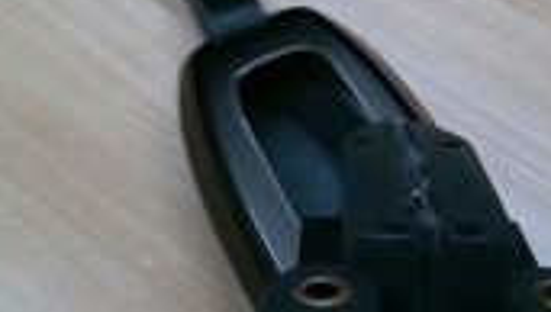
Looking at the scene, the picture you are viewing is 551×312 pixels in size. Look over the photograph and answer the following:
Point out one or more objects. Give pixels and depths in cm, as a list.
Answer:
- black fob (265, 143): 10.7 cm

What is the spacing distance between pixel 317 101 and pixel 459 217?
41 millimetres

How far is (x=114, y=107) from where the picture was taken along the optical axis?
142 mm

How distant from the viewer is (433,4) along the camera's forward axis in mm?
147

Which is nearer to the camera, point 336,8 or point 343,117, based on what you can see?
point 343,117

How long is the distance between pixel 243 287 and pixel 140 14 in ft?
0.221

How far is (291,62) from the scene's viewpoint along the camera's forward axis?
118 millimetres

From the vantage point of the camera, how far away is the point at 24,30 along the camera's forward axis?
0.506 feet

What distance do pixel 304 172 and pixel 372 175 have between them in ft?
0.052

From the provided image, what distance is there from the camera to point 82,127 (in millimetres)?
140

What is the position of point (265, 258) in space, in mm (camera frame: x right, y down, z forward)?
(-1, 14, 93)

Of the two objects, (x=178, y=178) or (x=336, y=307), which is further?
(x=178, y=178)

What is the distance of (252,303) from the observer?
0.116 metres

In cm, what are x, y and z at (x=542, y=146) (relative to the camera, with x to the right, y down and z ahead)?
(5.1, -0.2, 12.8)

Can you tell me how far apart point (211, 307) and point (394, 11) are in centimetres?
7.3

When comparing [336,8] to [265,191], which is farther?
[336,8]

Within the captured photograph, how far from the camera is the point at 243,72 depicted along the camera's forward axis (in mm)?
126

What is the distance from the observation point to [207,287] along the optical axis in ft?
0.398
